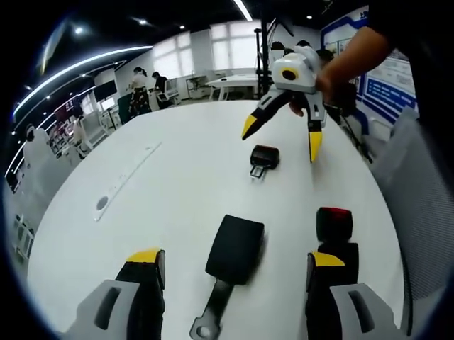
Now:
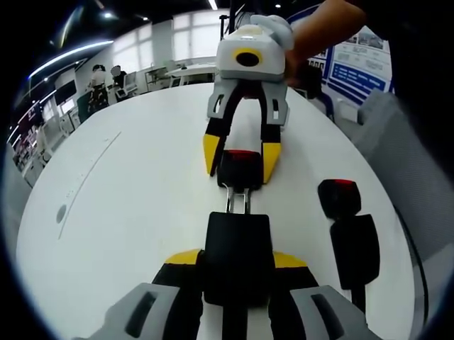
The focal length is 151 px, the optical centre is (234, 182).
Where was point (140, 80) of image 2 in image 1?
[181, 86]
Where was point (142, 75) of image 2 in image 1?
[183, 81]
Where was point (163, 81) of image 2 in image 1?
[204, 89]
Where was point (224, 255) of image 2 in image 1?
[224, 250]
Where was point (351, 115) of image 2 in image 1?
[384, 134]
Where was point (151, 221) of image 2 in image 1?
[180, 220]
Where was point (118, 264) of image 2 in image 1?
[149, 247]
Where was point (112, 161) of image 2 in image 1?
[153, 168]
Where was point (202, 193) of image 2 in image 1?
[222, 205]
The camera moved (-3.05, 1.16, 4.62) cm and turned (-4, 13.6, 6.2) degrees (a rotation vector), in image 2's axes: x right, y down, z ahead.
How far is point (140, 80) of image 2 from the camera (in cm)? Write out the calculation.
Match in image 1: (181, 86)
Lens distortion: too large to triangulate
Depth by eye ≈ 275.3 cm
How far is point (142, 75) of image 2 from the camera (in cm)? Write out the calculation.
Match in image 1: (183, 81)
Lens distortion: too large to triangulate
Depth by eye ≈ 268.2 cm
